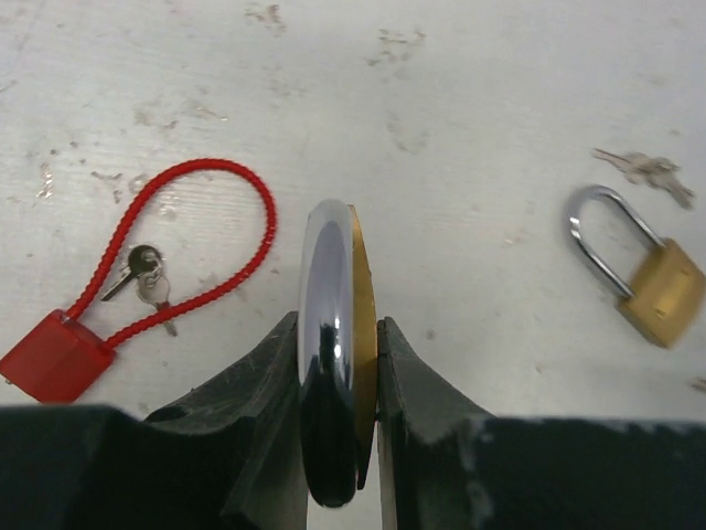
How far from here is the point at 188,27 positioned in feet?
0.763

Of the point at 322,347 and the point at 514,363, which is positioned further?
the point at 514,363

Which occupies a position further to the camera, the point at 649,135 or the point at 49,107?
the point at 649,135

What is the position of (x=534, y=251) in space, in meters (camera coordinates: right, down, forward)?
(0.110, -0.008, 0.287)

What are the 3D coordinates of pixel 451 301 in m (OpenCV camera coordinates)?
(0.057, 0.021, 0.272)

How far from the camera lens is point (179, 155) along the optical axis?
232 mm

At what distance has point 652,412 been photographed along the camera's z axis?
314mm

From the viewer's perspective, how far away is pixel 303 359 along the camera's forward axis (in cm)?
9.8

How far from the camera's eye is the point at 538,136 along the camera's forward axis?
0.287m

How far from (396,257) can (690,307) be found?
200 millimetres

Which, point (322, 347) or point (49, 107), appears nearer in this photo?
point (322, 347)

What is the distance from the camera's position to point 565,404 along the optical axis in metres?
0.295

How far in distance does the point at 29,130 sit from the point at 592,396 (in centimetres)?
34.3

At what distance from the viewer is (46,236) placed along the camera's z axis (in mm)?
217

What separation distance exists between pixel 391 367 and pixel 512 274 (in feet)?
0.673

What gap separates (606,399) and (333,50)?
0.270 metres

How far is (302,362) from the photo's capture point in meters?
0.097

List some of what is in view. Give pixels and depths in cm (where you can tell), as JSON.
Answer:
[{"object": "red cable lock", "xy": [61, 353]}, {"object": "brass padlock", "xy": [331, 287], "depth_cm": 11.0}]
